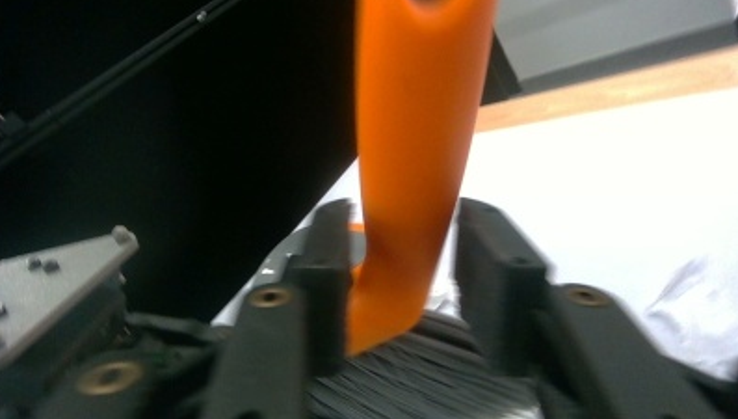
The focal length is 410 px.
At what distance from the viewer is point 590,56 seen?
1.728m

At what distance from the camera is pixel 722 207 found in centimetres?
23.8

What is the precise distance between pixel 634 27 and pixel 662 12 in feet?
0.317

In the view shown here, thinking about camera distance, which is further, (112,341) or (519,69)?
(519,69)

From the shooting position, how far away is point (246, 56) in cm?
101.6

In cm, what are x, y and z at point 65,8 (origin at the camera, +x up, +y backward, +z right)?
(41.3, -82.1, -62.2)

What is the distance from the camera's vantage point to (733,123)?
277 mm

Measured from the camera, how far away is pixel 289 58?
108.3 centimetres

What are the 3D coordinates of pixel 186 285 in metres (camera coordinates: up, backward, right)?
(-0.182, -0.958, -0.434)

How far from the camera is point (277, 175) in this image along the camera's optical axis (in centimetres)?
108.0

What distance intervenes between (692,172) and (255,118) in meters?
0.941

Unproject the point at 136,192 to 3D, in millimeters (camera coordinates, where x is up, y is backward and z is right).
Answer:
(37, -889, -515)

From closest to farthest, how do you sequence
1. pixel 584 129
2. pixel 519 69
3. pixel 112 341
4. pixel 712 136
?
pixel 112 341 → pixel 712 136 → pixel 584 129 → pixel 519 69

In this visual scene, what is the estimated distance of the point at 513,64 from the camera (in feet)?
6.440

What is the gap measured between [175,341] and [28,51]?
91.5cm

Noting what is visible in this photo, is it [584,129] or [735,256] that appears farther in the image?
[584,129]

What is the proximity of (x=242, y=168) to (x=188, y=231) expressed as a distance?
0.661ft

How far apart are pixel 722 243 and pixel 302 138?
0.995 metres

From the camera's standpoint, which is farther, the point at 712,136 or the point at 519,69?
the point at 519,69

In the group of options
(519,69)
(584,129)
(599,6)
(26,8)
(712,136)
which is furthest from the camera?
(519,69)

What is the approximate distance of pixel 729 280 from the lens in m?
0.206

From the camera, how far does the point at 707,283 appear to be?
8.33 inches

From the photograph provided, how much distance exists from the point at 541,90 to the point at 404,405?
6.594 feet
